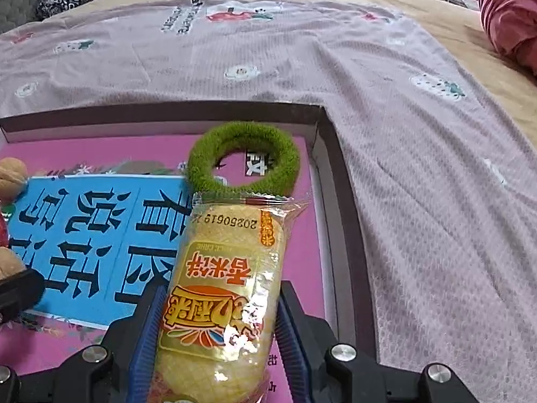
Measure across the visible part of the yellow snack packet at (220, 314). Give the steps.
Actual span ≈ 3.6 cm
Edge pixels: (164, 307), (273, 322)
Span in the image = √((273 − 164)² + (322 − 307)²) = 110 px
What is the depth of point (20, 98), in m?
0.338
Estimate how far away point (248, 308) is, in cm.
10.1
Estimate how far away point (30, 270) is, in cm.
14.0
